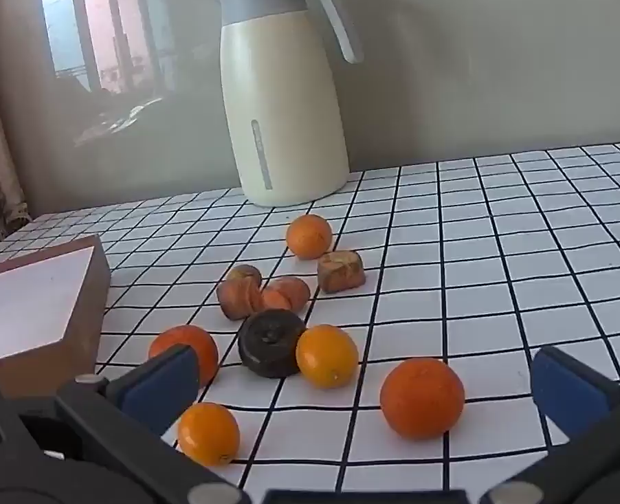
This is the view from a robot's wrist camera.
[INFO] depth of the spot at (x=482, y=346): 0.28 m
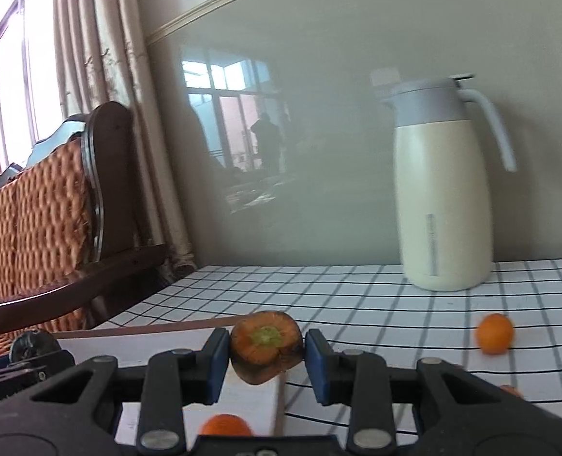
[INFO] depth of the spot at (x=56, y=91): 0.81 m
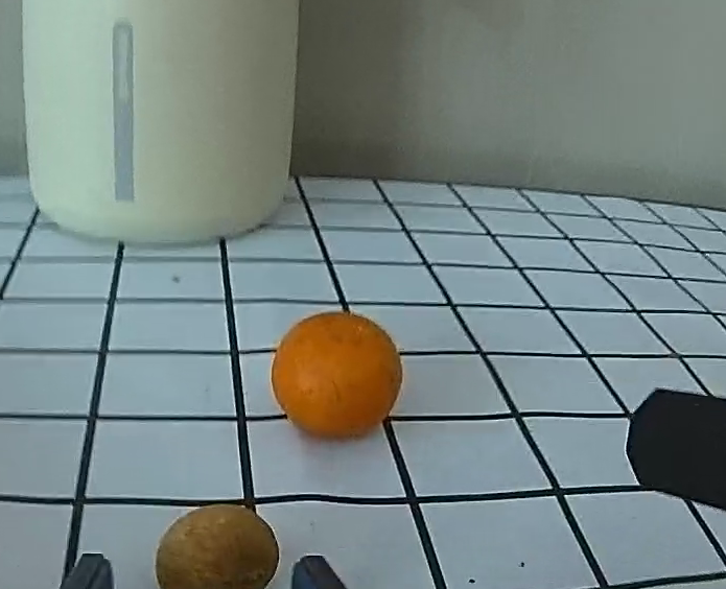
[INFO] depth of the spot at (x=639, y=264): 0.40 m
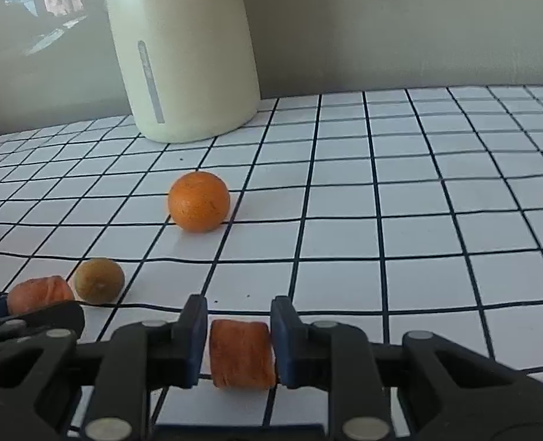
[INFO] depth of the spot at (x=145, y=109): 0.39 m
